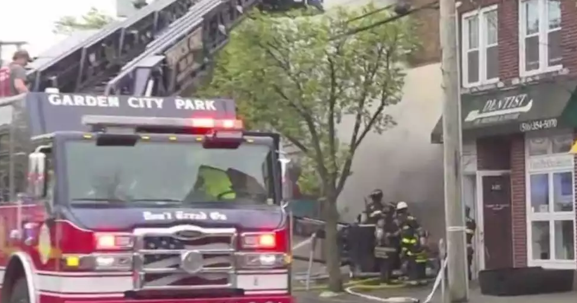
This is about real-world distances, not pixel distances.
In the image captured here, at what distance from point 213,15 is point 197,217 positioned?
29.8 ft

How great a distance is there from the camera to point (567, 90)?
2038 cm

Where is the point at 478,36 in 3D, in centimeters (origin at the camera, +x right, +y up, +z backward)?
(390, 236, -2360)

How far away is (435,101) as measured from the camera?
26.0 metres

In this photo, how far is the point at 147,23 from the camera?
17.6 metres

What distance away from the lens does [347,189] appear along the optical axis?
1189 inches

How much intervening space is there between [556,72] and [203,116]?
11.2 metres

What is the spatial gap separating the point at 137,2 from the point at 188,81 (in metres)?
16.3

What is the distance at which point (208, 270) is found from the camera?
1020cm

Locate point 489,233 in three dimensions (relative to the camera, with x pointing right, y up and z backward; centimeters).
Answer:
(405, -166, -2319)

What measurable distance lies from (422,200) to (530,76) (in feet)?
19.7

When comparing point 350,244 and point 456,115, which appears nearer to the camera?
point 456,115

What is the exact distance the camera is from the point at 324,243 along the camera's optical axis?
90.4 feet

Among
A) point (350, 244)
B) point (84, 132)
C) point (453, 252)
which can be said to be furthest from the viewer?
point (350, 244)

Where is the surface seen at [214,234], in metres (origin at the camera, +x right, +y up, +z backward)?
(-0.66, -0.74, -10.16)

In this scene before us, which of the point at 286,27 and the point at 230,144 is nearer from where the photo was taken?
the point at 230,144

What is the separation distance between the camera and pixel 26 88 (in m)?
12.5

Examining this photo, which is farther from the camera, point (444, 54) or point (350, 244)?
point (350, 244)

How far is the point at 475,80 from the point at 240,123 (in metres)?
12.9

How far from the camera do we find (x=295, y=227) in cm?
2508

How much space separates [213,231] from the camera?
400 inches

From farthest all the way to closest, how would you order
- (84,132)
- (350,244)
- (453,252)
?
(350,244) > (453,252) > (84,132)

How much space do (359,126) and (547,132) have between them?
353 centimetres
